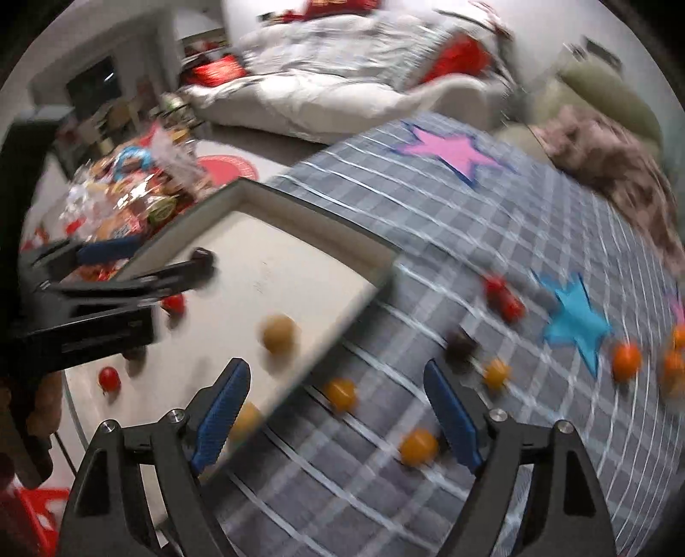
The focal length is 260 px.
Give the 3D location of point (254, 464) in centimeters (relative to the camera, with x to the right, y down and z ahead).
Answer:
(-5.3, 11.2, 13.9)

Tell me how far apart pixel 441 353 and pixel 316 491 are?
0.129 meters

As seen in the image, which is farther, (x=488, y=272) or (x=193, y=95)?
(x=193, y=95)

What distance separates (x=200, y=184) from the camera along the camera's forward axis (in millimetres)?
577

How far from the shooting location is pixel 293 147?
145.6cm

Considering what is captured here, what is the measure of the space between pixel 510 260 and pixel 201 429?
0.279 metres

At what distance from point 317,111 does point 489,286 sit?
1207 millimetres

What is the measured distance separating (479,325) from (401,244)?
0.336 ft

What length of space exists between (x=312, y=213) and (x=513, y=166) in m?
0.377

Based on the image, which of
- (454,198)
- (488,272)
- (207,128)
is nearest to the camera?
(488,272)

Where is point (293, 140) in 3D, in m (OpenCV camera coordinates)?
(-0.285, -0.997, 1.521)

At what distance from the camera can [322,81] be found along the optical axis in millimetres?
1059

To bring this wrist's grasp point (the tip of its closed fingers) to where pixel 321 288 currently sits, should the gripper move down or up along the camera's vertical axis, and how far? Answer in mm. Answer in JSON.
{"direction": "up", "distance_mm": 39}

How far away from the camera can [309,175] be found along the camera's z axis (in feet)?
1.026

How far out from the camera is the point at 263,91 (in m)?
1.193

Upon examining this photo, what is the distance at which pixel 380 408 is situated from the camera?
0.524 ft

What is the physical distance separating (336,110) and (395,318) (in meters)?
1.117

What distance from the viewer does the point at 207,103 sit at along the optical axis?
1.566 m

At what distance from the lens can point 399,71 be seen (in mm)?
801

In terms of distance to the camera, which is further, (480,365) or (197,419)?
(480,365)

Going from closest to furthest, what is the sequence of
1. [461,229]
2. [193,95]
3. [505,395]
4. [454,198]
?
1. [505,395]
2. [461,229]
3. [454,198]
4. [193,95]

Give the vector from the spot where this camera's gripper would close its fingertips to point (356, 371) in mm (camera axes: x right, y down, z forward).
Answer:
(13, 18, 46)

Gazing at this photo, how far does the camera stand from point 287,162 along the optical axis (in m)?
1.360

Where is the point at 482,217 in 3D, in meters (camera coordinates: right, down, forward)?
(0.169, -0.085, 0.263)

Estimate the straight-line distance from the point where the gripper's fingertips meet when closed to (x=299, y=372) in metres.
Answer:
0.027

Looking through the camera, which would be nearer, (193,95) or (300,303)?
(300,303)

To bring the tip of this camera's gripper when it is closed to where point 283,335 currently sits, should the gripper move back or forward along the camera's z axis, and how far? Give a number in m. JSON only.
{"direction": "forward", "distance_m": 0.043}
